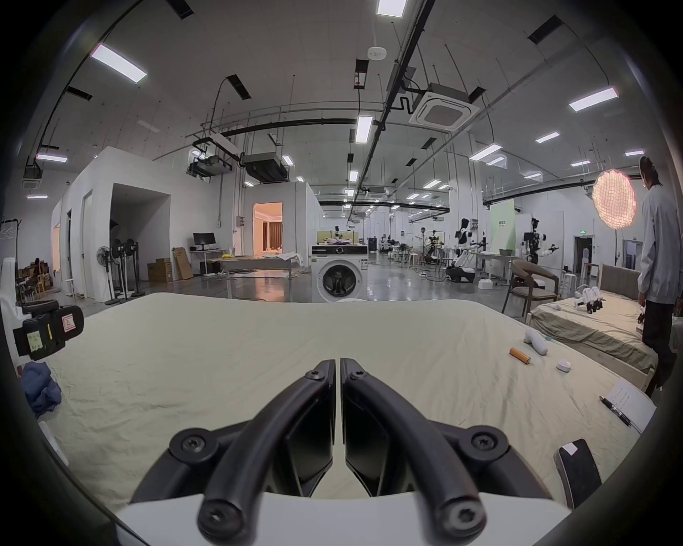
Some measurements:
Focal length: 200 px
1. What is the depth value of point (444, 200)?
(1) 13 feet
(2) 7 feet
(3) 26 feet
(3)
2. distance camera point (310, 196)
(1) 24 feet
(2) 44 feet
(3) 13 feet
(1)
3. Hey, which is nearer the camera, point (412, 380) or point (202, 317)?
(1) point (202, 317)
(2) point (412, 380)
(2)
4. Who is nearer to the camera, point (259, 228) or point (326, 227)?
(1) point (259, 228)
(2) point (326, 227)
(1)
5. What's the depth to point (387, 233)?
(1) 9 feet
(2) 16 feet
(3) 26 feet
(3)
